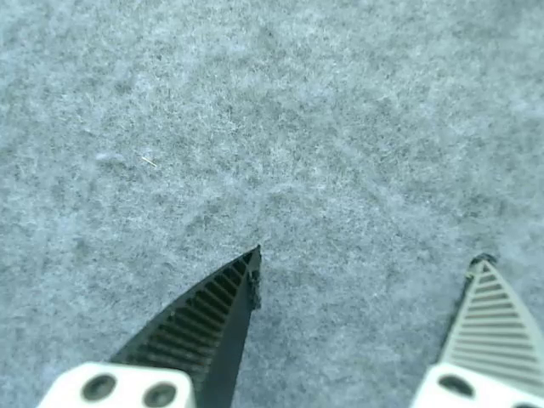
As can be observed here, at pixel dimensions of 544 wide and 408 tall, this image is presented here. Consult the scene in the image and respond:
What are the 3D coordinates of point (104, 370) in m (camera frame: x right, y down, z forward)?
(-0.031, 0.031, 0.071)

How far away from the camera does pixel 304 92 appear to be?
13.7cm

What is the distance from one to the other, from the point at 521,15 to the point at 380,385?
0.134m

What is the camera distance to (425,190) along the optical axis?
131mm

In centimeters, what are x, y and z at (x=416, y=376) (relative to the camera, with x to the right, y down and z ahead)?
(4.8, 5.7, 12.8)

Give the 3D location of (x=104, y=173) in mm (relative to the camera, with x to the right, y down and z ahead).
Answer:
(-62, -11, 143)

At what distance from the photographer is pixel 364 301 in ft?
0.430

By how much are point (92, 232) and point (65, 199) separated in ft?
0.054

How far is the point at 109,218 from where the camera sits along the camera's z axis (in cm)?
14.2

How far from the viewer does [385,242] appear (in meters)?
0.131

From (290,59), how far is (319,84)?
14 millimetres

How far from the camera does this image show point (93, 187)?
0.469 feet

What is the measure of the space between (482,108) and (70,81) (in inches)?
5.87

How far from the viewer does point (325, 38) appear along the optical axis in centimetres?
13.7

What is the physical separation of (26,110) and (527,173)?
0.596 feet

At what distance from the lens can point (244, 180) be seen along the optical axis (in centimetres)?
13.7

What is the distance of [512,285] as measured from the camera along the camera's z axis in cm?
12.6

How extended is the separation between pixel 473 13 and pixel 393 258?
0.291 ft
